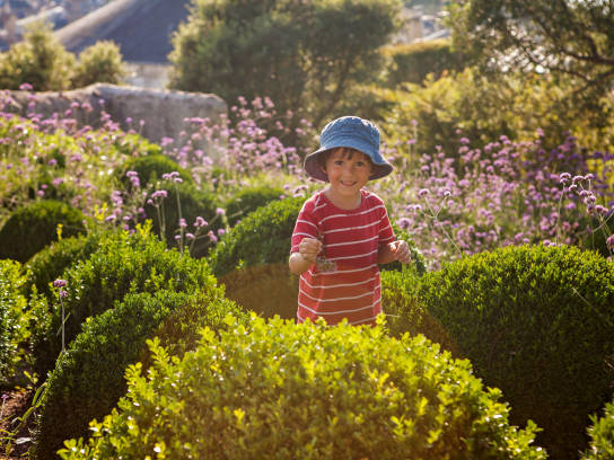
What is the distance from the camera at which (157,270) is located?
3737 millimetres

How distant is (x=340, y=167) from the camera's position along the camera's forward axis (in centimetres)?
285

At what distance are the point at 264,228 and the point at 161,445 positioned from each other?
243cm

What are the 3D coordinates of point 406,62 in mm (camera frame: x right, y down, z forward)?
(3340, -5607, 19369)

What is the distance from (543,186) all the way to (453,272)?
5.71 meters

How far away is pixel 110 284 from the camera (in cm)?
378

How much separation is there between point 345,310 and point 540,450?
1.14 meters

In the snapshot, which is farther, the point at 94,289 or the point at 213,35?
the point at 213,35

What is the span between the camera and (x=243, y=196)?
616 centimetres

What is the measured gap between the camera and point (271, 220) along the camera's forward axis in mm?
4286

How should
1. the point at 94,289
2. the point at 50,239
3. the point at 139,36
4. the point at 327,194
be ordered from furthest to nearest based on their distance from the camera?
1. the point at 139,36
2. the point at 50,239
3. the point at 94,289
4. the point at 327,194

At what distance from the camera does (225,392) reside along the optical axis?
211 cm

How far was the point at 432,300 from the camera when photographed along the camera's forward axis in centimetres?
341

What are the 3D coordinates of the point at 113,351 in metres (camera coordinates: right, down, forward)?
(-1.04, 0.65, 3.08)

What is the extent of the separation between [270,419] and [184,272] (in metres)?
1.84

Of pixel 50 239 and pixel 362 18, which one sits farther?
pixel 362 18

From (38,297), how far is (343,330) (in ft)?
10.4

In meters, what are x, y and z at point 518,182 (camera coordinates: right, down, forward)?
(2.98, -0.67, 8.16)

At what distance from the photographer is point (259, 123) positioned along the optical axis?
1365 cm

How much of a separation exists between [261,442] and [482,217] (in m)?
5.69

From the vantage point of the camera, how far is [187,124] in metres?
11.7

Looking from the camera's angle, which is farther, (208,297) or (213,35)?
(213,35)

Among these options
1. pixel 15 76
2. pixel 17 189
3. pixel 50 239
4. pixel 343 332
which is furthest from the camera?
pixel 15 76
